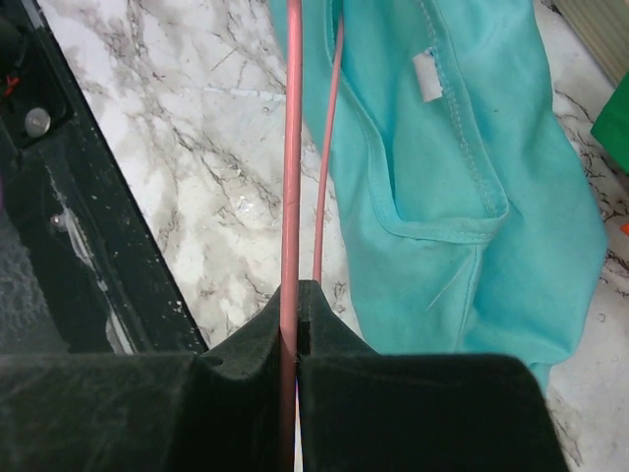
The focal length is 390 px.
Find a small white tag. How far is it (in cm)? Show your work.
Position in the image: (427, 73)
Edges: (422, 53), (434, 100)
Span in the image = √((434 − 422)² + (100 − 53)²) = 49 px
Actual span ≈ 2.6 cm
Depth = focal length × actual span / span in the image = 390 × 2.6 / 49 = 20.7 cm
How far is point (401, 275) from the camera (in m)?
0.239
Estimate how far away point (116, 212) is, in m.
0.361
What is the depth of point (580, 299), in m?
0.231
